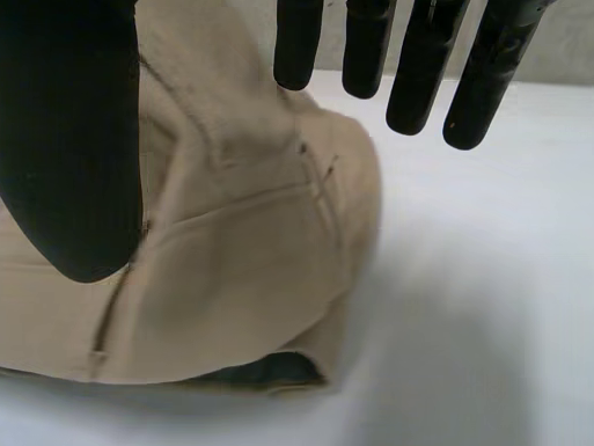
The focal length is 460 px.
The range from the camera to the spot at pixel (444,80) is 64.2 cm.
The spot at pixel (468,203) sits 33.9 cm from the camera.
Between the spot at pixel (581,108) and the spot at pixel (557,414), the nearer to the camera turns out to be the spot at pixel (557,414).
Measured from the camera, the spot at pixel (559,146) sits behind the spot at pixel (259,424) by 17.4 cm.
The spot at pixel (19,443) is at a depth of 22.9 cm.
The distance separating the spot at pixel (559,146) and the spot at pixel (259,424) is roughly 34.6 cm.
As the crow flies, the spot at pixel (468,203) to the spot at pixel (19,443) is 31.5 cm.
